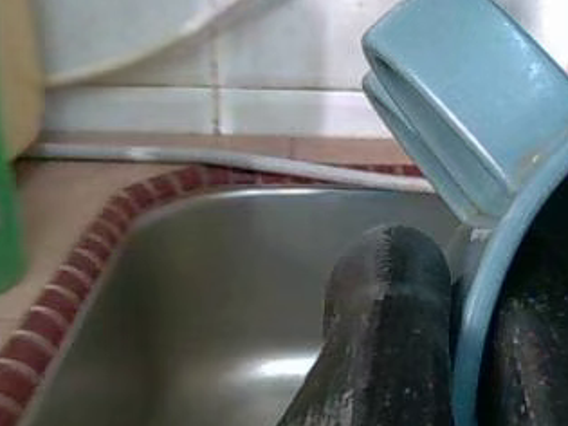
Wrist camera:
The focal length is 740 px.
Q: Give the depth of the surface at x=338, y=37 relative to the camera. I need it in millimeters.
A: 534 millimeters
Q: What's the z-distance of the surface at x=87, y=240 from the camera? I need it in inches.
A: 15.6 inches
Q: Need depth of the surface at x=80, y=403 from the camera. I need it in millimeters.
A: 331 millimeters
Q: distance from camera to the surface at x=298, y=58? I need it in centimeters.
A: 54.1 centimeters
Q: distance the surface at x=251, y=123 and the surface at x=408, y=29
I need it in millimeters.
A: 463 millimeters
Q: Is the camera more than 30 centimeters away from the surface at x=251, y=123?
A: yes
